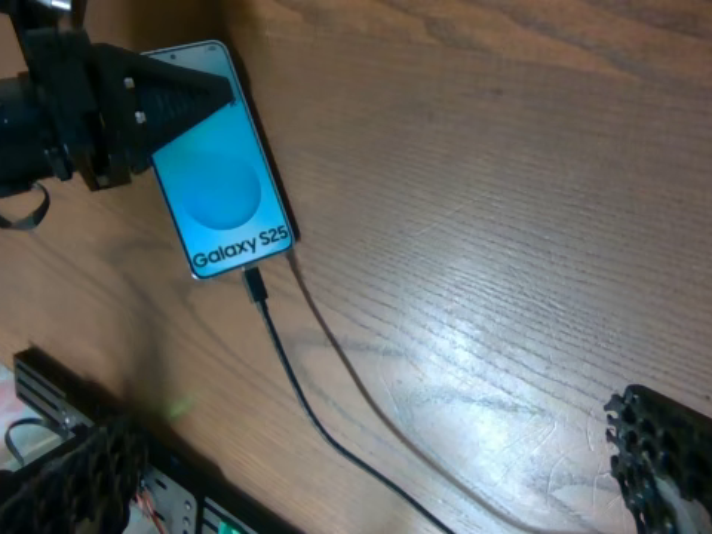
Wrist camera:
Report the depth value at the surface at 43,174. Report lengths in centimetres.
The surface at 43,174 sits about 26.0 cm away.
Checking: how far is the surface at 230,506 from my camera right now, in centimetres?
About 41.1 cm from the camera.
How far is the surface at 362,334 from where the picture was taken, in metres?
The camera is 0.321 m from the surface at 362,334.
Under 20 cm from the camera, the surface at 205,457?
No
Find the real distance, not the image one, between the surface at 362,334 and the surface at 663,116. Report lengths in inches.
Around 8.1 in, point to point.
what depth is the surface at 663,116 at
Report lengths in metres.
Depth: 0.213 m.
